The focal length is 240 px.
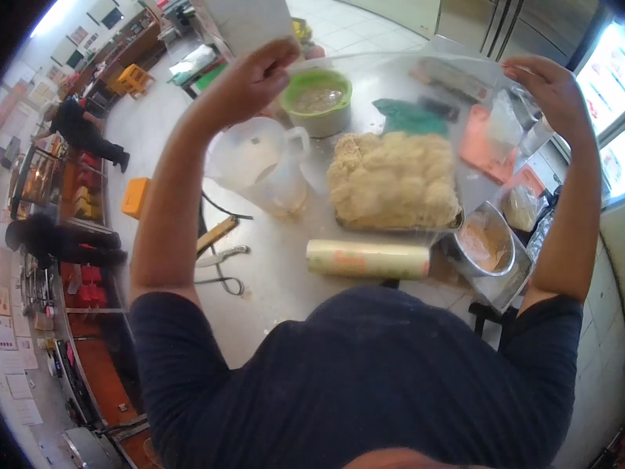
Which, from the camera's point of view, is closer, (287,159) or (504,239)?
(287,159)

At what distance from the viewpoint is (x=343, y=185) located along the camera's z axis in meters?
0.600

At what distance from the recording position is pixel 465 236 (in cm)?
87.8

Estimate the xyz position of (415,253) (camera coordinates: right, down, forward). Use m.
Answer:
(0.255, 0.047, 0.558)

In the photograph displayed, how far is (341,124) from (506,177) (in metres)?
0.629

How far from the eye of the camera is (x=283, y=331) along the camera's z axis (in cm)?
31.2

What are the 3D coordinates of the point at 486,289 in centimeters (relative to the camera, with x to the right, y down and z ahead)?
(77.2, 23.7, 84.8)

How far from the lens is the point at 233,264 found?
0.738 metres

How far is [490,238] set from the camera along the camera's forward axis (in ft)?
2.633

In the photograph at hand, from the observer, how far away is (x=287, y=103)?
0.659m

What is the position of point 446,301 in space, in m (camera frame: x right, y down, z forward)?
(0.815, 0.406, 1.257)

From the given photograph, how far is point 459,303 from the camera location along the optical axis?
1.194 metres

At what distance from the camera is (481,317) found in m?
1.061

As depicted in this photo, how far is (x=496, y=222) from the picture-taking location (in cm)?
79.9

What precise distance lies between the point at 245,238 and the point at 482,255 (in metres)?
0.924

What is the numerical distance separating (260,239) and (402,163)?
0.478 meters

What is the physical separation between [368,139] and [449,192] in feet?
0.849

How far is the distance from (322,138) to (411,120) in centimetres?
32.2

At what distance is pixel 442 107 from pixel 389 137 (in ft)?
1.152
